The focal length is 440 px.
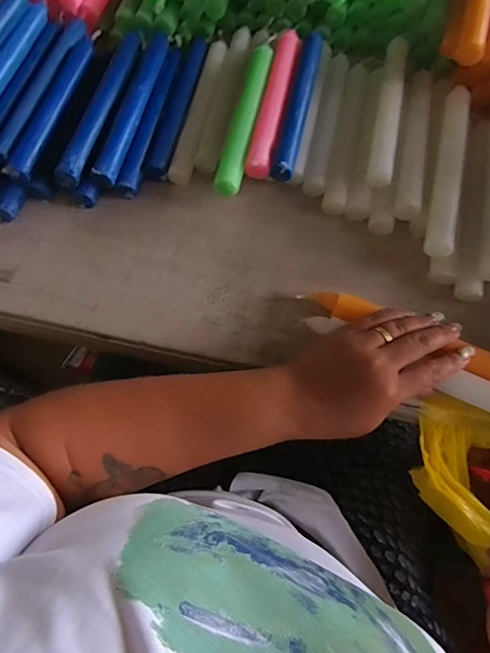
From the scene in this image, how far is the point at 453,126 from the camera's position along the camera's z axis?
422 millimetres

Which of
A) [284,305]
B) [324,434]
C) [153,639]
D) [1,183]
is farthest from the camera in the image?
[1,183]

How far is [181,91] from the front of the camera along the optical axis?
0.466m

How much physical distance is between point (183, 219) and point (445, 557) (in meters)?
0.411

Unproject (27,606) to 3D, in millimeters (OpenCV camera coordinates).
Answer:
(-91, 117, 184)

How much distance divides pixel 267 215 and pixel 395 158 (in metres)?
0.135

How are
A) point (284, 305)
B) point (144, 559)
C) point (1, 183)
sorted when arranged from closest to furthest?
1. point (144, 559)
2. point (284, 305)
3. point (1, 183)

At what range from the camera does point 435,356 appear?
12.98 inches

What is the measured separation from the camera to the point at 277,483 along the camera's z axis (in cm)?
40.4

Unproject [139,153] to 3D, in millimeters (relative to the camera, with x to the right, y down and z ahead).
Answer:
(-103, -169, 430)

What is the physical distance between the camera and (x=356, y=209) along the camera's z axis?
410 millimetres

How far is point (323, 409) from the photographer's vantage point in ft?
1.034

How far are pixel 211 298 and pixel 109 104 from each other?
23.1 centimetres

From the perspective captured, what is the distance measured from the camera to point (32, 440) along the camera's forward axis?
28.9 centimetres

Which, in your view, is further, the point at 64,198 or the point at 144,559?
the point at 64,198

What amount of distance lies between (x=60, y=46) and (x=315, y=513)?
0.534 m

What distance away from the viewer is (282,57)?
0.461m

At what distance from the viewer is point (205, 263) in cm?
39.6

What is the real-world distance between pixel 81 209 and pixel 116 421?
229mm

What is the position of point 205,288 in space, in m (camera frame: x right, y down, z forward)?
(-0.035, -0.033, 0.388)

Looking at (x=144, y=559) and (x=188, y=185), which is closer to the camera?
(x=144, y=559)

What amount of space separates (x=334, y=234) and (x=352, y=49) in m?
0.261

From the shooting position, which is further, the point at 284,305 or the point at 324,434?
the point at 284,305
